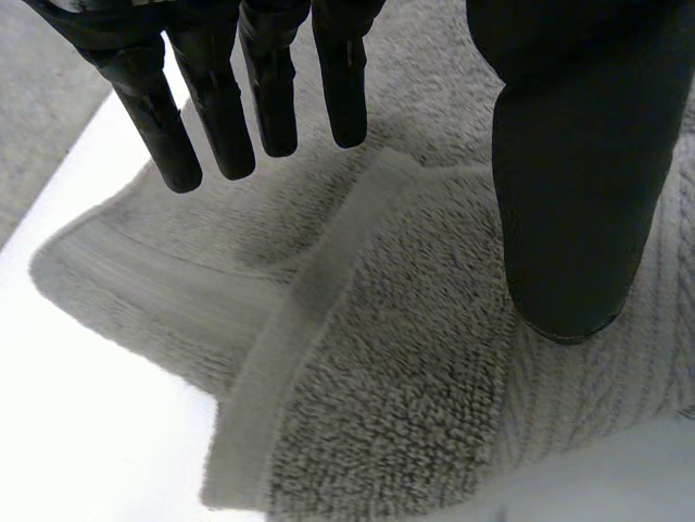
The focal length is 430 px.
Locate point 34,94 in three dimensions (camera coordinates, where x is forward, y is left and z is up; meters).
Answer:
(0.482, 0.358, 0.194)

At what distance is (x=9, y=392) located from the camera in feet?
1.042

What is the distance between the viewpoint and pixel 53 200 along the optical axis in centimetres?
47.4

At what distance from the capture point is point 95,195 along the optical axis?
0.409m

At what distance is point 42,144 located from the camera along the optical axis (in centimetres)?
50.1

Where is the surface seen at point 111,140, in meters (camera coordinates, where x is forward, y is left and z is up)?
(0.452, 0.254, 0.132)

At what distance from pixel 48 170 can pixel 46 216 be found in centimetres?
8.4

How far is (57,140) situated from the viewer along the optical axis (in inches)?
20.05

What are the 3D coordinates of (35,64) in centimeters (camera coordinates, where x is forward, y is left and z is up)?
(47.4, 35.2, 22.4)

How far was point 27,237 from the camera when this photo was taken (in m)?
0.471

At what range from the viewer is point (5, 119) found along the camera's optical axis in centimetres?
47.2

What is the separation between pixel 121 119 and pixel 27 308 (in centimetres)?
22.1

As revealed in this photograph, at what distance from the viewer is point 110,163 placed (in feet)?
1.398

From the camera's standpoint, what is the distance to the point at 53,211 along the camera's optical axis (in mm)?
458
